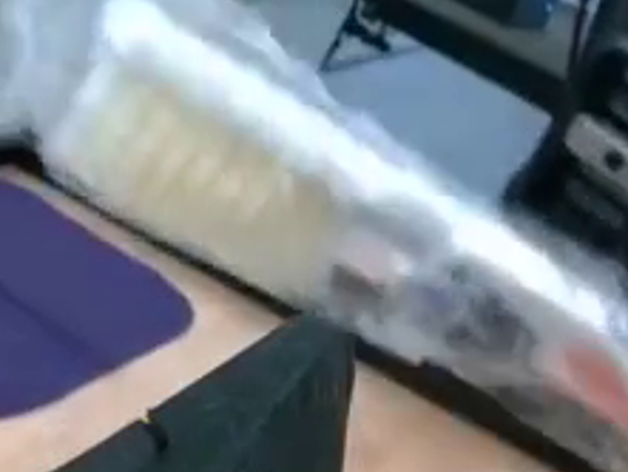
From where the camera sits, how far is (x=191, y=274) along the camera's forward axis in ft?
2.077

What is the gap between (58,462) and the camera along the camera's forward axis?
457 mm

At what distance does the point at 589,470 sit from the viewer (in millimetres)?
573

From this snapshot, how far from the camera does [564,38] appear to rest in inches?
41.79

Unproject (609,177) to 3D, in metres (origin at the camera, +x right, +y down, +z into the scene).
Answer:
(0.085, -0.017, 0.255)

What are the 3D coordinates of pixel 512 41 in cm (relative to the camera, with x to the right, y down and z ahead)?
(22.8, -22.2, 102.0)

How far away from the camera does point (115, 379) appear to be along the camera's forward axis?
51.9cm

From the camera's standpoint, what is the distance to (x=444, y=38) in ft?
3.485

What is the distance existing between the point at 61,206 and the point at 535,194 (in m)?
0.445

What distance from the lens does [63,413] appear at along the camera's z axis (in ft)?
1.596

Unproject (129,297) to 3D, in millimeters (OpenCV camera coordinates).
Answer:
(-109, 36, 587)

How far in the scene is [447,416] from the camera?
57.9 centimetres

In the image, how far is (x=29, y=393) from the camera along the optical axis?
1.609 feet
